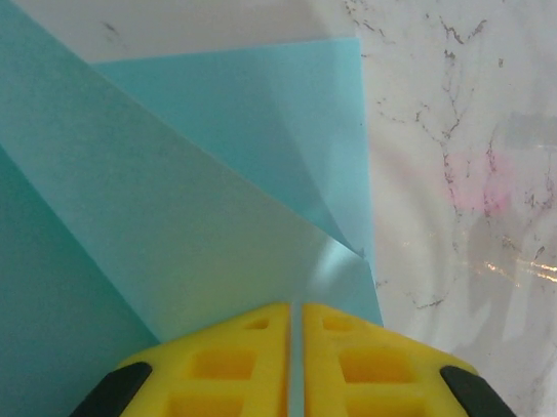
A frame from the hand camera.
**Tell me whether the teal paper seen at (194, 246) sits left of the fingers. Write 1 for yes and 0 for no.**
1

